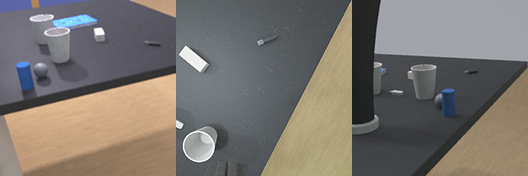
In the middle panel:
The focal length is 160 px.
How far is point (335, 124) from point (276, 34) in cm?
121.7

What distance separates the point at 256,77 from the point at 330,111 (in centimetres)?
114.6

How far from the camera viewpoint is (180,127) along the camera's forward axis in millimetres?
435

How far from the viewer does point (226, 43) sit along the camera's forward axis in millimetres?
454

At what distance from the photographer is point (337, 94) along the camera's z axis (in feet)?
4.712

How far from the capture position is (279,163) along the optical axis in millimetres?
1399

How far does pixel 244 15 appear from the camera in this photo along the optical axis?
45.8 cm

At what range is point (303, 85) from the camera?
475 millimetres

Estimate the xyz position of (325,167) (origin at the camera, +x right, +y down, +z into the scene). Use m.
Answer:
(0.522, 0.687, 1.437)

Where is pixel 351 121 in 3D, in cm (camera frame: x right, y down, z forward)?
(72.2, 28.0, 145.1)

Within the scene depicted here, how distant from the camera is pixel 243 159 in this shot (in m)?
0.462

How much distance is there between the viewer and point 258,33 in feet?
1.516

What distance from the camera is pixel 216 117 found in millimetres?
453

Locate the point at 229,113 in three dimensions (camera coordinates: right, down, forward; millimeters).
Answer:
(-98, 73, 457)
